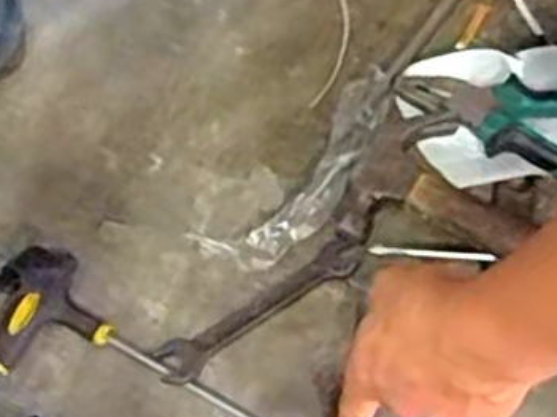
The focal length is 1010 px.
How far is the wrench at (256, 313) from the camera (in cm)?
63.4
